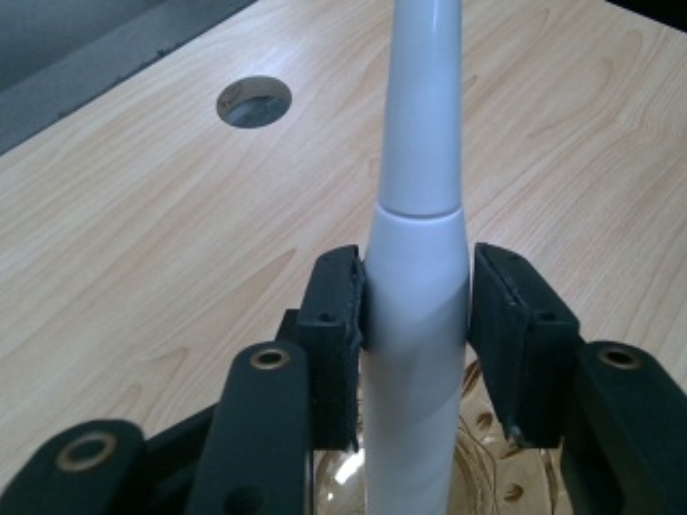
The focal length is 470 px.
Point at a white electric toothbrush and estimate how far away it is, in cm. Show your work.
Location: (417, 262)
Endpoints: (366, 255), (466, 259)
Size in pixels = sqrt((466 - 366)^2 + (259 - 255)^2) = 100 px
True size ≈ 2.0 cm
Depth = focal length * true size / size in pixels = 470 * 2.0 / 100 = 9.4 cm
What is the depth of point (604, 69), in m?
0.32
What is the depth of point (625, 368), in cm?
6.8
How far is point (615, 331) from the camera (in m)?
0.22
